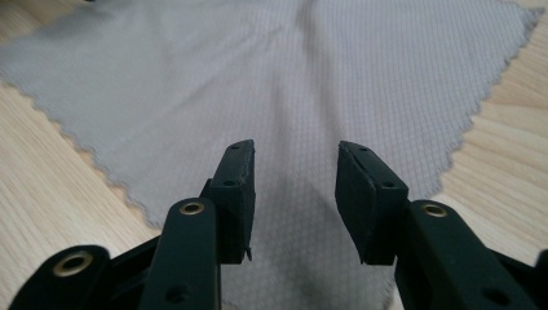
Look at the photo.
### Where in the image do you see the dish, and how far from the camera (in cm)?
Not in frame.

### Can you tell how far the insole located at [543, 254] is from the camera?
Not in frame.

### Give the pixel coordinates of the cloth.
[259, 78]

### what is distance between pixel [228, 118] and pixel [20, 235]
9.8cm.

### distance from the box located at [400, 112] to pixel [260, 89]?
Not in the image.

